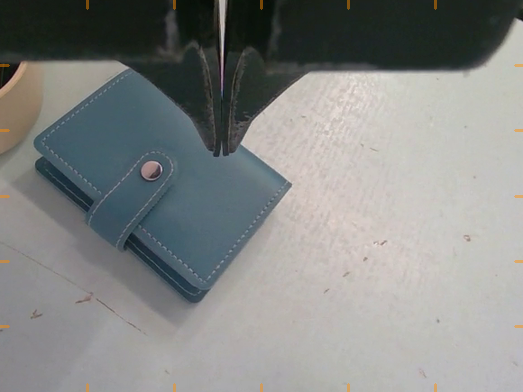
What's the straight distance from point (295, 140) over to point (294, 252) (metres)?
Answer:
approximately 0.070 m
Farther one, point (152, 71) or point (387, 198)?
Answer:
point (387, 198)
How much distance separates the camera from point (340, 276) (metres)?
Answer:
approximately 0.205 m
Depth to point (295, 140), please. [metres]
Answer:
approximately 0.235 m
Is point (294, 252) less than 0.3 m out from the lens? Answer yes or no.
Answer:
yes
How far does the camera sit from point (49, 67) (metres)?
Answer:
approximately 0.205 m
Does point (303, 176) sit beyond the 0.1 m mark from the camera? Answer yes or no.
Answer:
yes
